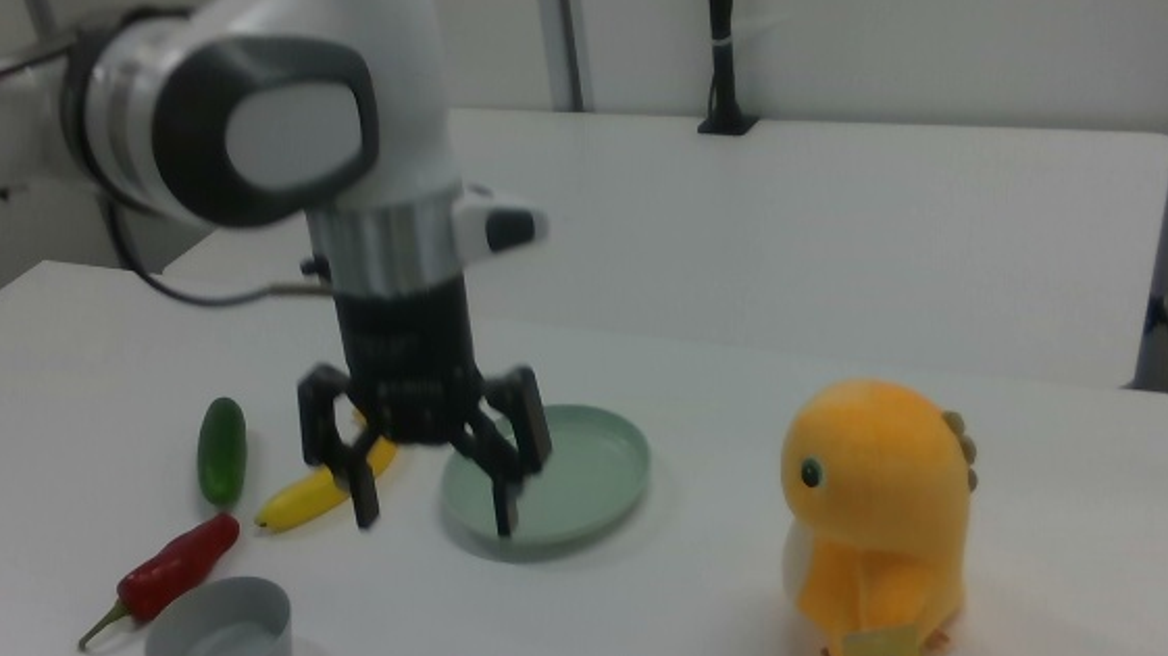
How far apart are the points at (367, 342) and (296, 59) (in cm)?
16.9
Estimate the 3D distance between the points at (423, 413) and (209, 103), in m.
0.229
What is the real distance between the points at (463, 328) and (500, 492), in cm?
10.3
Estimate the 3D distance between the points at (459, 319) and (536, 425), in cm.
7.8
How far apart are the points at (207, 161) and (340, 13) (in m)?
0.102
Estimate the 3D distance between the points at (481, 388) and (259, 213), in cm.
18.1
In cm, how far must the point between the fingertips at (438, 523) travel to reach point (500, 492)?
5.8
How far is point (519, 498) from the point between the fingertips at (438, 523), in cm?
6.0
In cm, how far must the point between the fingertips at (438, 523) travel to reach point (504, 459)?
7.1
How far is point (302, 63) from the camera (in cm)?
59.1
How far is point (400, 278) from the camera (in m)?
0.671
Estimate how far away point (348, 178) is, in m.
0.628
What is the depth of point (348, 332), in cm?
70.3
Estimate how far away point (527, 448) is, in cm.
72.9
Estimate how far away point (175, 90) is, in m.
0.567
